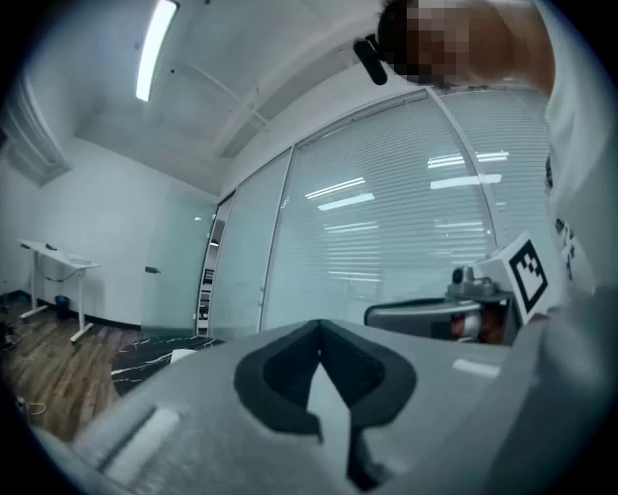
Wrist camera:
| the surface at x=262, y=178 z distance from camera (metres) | 1.40 |
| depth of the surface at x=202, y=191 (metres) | 2.19 |
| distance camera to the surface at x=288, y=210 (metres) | 0.97 |
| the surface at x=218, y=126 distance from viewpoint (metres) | 1.98 |
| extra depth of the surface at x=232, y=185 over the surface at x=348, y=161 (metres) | 1.28 |
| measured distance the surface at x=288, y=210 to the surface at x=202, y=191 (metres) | 2.22 |
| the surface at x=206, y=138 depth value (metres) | 2.22 |
